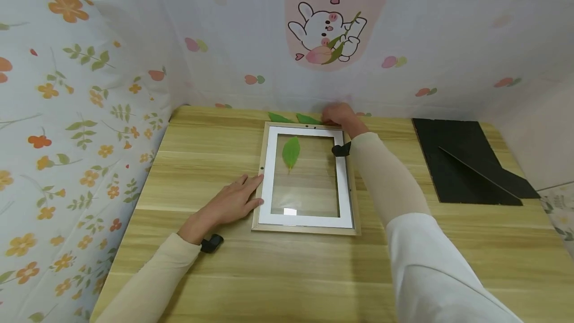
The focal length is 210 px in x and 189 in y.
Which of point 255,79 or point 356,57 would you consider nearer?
point 356,57

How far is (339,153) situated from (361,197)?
0.416ft

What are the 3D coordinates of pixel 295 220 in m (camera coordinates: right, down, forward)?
(0.027, 0.146, 0.471)

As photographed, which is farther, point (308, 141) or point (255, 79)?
point (308, 141)

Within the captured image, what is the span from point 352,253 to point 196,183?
40.1cm

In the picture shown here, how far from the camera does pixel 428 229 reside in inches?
10.95

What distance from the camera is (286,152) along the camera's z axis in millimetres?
555

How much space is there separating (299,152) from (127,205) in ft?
1.43

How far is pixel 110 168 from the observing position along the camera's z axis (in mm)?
434

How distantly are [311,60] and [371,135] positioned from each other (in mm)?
231

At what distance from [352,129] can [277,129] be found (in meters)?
0.20

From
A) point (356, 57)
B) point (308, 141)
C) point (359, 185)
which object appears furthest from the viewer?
point (308, 141)

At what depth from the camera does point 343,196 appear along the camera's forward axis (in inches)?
19.91

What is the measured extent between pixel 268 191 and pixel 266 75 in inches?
12.36

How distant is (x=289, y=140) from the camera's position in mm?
565

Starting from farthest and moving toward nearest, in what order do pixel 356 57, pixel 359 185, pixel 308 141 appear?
1. pixel 308 141
2. pixel 359 185
3. pixel 356 57

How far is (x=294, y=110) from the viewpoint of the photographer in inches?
25.64

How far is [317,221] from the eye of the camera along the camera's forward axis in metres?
0.47

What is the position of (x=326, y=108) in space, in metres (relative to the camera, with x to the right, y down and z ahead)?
(0.129, -0.180, 0.637)

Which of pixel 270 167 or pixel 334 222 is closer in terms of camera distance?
pixel 334 222

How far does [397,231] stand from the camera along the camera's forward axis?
0.30 meters

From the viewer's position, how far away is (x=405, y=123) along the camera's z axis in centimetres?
65.4

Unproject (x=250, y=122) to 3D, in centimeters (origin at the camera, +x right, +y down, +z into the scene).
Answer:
(-9.9, -13.1, 63.1)
